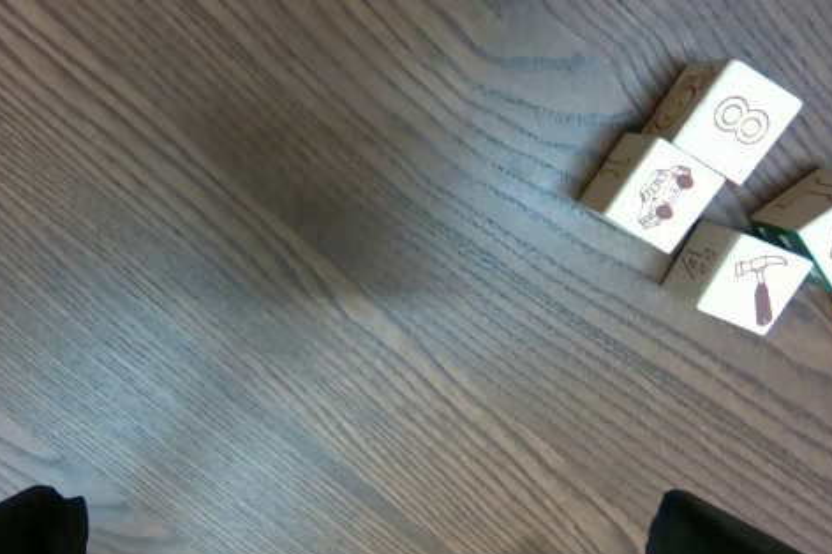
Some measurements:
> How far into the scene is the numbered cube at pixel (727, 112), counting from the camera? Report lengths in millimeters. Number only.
185
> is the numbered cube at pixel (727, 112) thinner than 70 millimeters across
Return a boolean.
true
